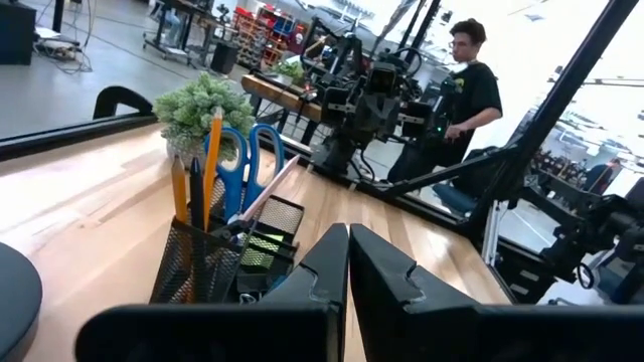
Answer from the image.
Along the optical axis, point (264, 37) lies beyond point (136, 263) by 403.3 cm.
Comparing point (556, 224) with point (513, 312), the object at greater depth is point (556, 224).
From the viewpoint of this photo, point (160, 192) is 42.8 cm away.
